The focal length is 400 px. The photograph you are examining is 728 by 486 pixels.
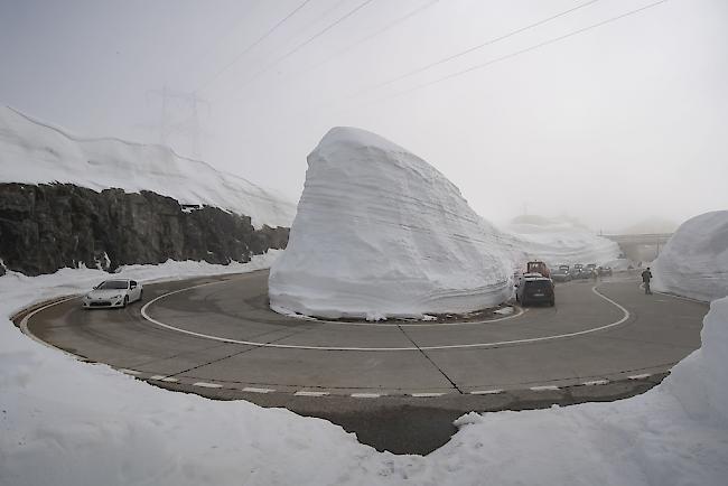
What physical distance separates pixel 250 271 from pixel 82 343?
32.7m

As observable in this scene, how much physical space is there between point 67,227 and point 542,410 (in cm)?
3135

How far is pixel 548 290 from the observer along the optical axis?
18.6 metres

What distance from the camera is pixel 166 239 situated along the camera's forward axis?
36.3 metres

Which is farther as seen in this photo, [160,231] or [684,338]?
[160,231]

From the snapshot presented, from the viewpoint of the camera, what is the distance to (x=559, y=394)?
6.47 metres

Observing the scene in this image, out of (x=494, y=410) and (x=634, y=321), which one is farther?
(x=634, y=321)

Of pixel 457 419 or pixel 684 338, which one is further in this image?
pixel 684 338

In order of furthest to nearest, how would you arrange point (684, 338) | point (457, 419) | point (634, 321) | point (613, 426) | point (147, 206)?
point (147, 206), point (634, 321), point (684, 338), point (457, 419), point (613, 426)

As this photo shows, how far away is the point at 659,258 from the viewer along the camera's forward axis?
2839 centimetres

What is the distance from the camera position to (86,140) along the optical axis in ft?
133

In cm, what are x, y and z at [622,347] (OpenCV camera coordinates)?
(636, 258, 992)

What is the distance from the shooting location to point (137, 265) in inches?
1262

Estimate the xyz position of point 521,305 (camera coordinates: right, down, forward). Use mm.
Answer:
(7559, 2986, 19359)

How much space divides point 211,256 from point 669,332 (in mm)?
38040

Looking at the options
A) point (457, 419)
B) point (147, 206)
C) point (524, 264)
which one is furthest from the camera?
point (524, 264)

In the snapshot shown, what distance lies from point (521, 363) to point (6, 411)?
824cm

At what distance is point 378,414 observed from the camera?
5750mm

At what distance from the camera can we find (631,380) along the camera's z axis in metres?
7.23

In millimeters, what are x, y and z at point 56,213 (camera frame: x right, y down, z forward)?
(-20632, -1992, 27047)

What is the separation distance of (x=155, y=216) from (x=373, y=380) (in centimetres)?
3459

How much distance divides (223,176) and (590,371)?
58470 mm

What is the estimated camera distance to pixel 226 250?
142 feet
